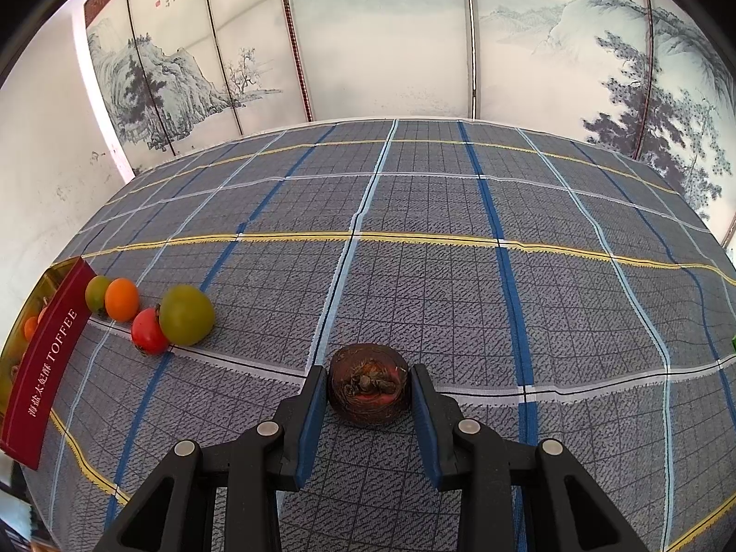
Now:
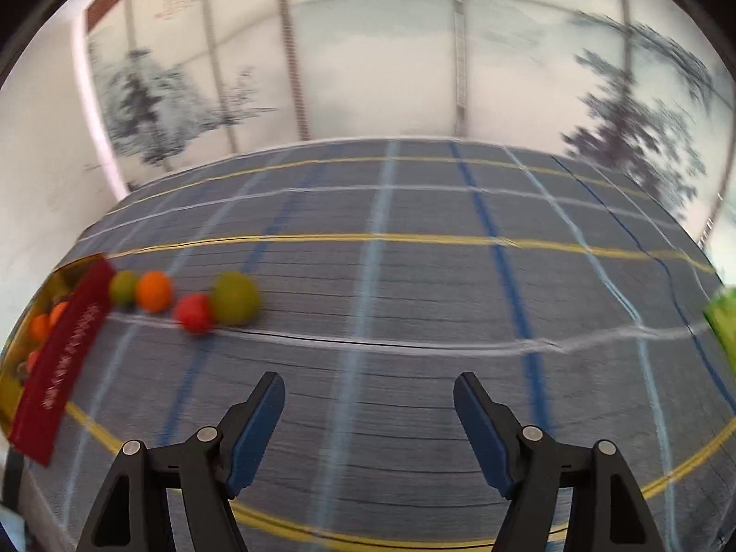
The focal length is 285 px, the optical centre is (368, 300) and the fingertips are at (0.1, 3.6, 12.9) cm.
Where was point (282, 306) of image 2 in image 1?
[237, 324]
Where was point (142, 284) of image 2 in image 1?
[110, 292]
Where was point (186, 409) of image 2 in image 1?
[139, 434]
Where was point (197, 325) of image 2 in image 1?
[148, 345]
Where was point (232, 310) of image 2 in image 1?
[180, 327]
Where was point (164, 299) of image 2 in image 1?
[129, 307]
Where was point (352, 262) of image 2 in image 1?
[322, 269]
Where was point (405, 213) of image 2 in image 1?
[395, 206]
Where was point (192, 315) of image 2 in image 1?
[142, 334]
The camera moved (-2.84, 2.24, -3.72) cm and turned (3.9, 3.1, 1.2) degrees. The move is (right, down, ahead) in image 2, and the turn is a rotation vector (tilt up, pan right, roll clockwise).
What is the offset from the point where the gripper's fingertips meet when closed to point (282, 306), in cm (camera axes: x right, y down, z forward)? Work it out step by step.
Match in image 1: (237, 324)
Lens distortion: too large to triangulate
Depth: about 19.3 cm
Right of the camera: about -6.0 cm
Down from the camera: about 0.4 cm
From the fingertips = (right, down, depth) - fingertips = (-6.0, 0.4, 19.3) - (0.1, 3.6, 12.9) = (-6.1, -3.2, 6.4) cm
Between the fingers? no
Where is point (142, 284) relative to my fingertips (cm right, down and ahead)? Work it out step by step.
Match in image 1: (110, 292)
Lens distortion: too large to triangulate
Depth: about 18.6 cm
Right of the camera: about -19.2 cm
Down from the camera: about -1.3 cm
From the fingertips = (right, down, depth) - fingertips = (-19.2, -1.3, 18.6) - (0.1, 3.6, 12.9) = (-19.3, -4.9, 5.7) cm
Between the fingers? no
